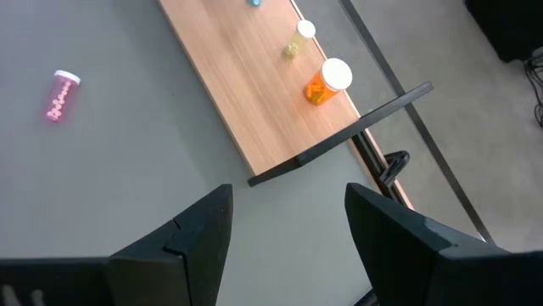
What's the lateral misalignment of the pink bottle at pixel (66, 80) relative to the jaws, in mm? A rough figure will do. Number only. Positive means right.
-271
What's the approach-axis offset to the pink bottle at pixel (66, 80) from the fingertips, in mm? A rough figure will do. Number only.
265
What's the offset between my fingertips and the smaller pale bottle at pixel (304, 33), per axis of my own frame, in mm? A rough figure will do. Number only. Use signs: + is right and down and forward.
35, -73, 305
